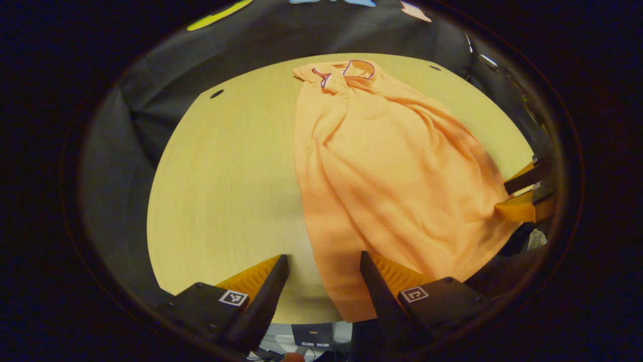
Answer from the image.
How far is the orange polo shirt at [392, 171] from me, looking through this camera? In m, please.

Looks like 0.172 meters.

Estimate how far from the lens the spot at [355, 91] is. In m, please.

0.255 meters from the camera.

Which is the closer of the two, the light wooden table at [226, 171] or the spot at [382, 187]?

It's the spot at [382, 187].

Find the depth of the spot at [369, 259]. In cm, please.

It's 12.3 centimeters away.

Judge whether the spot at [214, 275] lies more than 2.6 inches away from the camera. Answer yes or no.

yes

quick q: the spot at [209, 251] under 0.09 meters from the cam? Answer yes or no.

no

